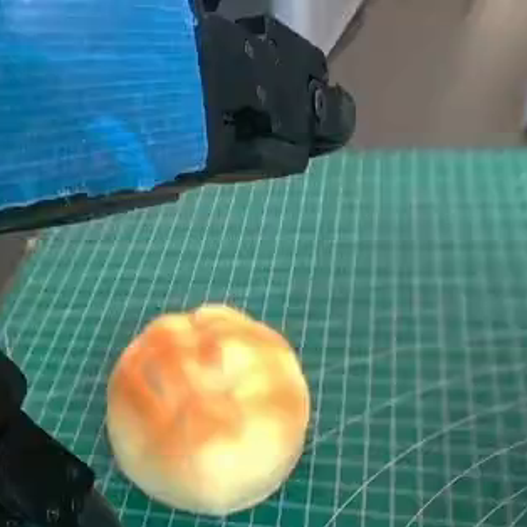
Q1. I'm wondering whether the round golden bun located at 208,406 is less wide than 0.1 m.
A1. yes

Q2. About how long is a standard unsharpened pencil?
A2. A standard unsharpened pencil is about 19 centimetres long.

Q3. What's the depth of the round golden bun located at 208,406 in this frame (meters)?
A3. That's 0.217 m.

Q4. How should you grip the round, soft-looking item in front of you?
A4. Gently, without squashing it

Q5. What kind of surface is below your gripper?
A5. A green mat with white grid lines

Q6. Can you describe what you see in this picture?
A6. A round, golden bun-like item sits on a green gridded mat, with black gripper parts and a blue pad at the edges of the view.

